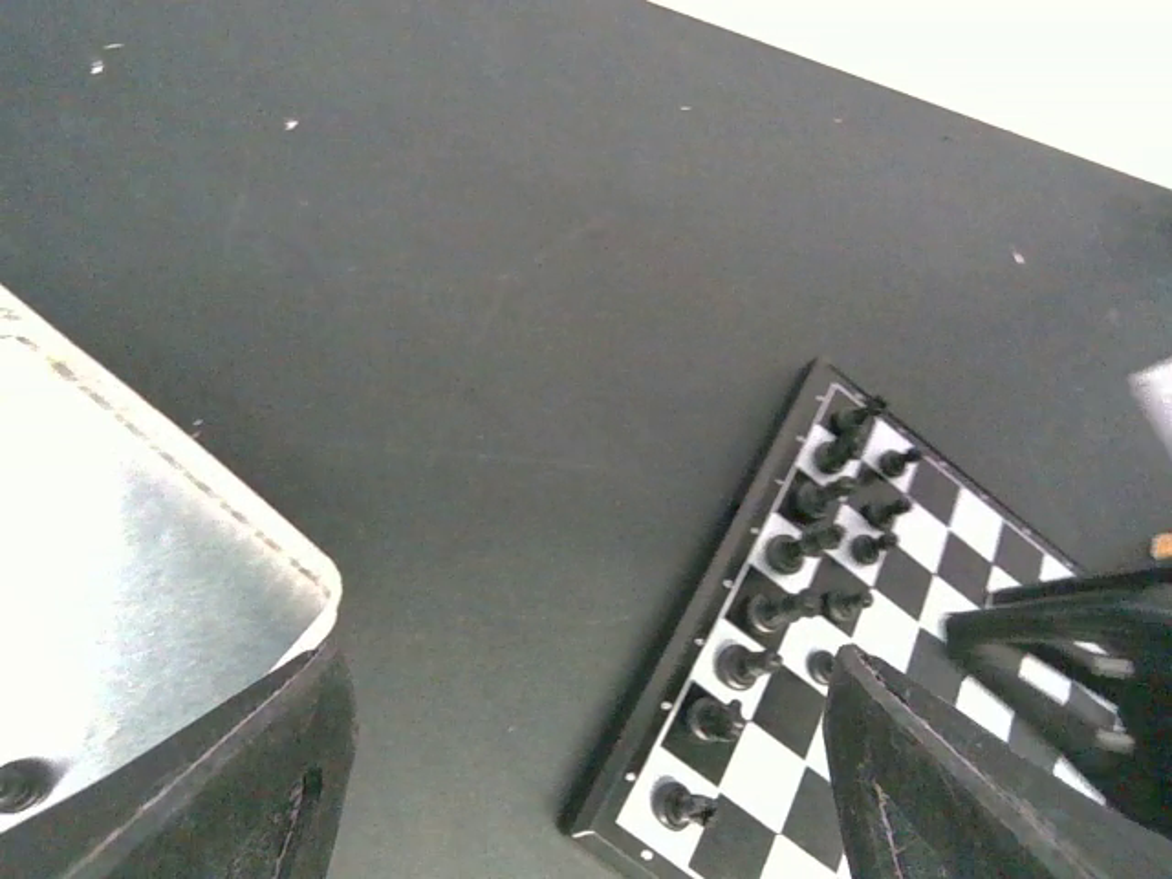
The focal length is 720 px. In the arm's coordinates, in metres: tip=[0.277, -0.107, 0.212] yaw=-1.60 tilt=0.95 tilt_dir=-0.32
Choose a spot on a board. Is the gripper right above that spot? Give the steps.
Board: at (971, 531)
Spot straight below the gripper: (393, 752)
Offset right in the image ~ 0.296 m
Offset up in the image ~ 0.119 m
Image right, in the arm's axes = (cos(yaw), sin(yaw)) = (cos(-1.60), sin(-1.60)) = (-0.029, -1.000)
Image up, in the arm's axes = (-sin(yaw), cos(yaw)) = (1.000, -0.029)
Move = offset right * image right + offset up * image up = 0.296 * (-0.029, -1.000) + 0.119 * (1.000, -0.029) = (0.110, -0.299) m
New position = tip + move = (0.277, -0.107) + (0.110, -0.299) = (0.387, -0.406) m
Length of the move = sqrt(0.110**2 + (-0.299)**2) = 0.319 m
Lined up (within 0.02 m)? 0.319 >= 0.02, so no
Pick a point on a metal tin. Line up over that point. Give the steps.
Metal tin: at (149, 570)
Spot straight below the gripper: (393, 752)
Offset right in the image ~ -0.096 m
Offset up in the image ~ 0.059 m
Image right, in the arm's axes = (cos(yaw), sin(yaw)) = (cos(-1.60), sin(-1.60)) = (-0.029, -1.000)
Image up, in the arm's axes = (-sin(yaw), cos(yaw)) = (1.000, -0.029)
Move = offset right * image right + offset up * image up = -0.096 * (-0.029, -1.000) + 0.059 * (1.000, -0.029) = (0.062, 0.094) m
New position = tip + move = (0.277, -0.107) + (0.062, 0.094) = (0.339, -0.013) m
Length of the move = sqrt(0.062**2 + 0.094**2) = 0.113 m
Lined up before the move (within 0.02 m)? 0.113 >= 0.02, so no
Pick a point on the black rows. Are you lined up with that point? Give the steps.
Black rows: at (801, 546)
Spot straight below the gripper: (393, 752)
Offset right in the image ~ 0.164 m
Offset up in the image ~ 0.088 m
Image right, in the arm's axes = (cos(yaw), sin(yaw)) = (cos(-1.60), sin(-1.60)) = (-0.029, -1.000)
Image up, in the arm's axes = (-sin(yaw), cos(yaw)) = (1.000, -0.029)
Move = offset right * image right + offset up * image up = 0.164 * (-0.029, -1.000) + 0.088 * (1.000, -0.029) = (0.083, -0.167) m
New position = tip + move = (0.277, -0.107) + (0.083, -0.167) = (0.360, -0.274) m
Length of the move = sqrt(0.083**2 + (-0.167)**2) = 0.186 m
Lined up (within 0.02 m)? 0.186 >= 0.02, so no
